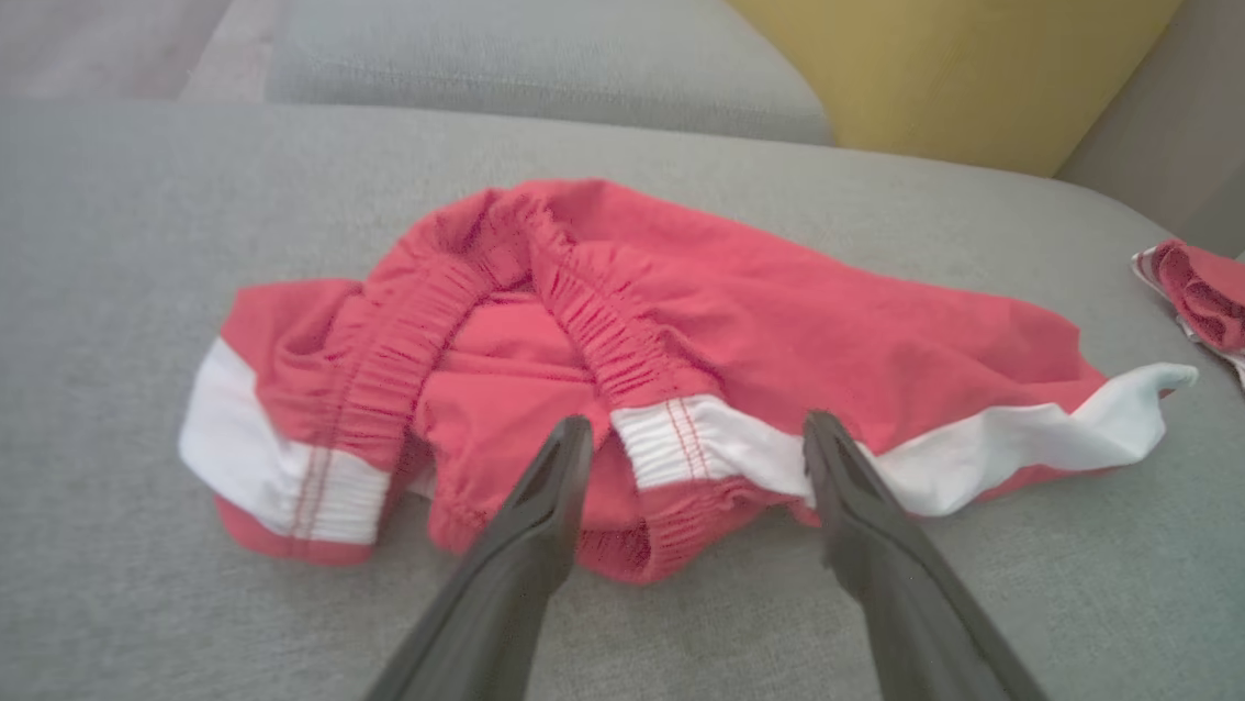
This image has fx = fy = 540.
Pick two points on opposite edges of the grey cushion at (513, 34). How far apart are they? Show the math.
True span ≈ 50.2 cm
Edge pixels: (287, 17), (780, 56)
Span in pixels = √((780 - 287)² + (56 - 17)²) = 495 px
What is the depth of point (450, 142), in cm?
28.7
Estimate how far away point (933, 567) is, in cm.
7.1
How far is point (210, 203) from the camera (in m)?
0.210
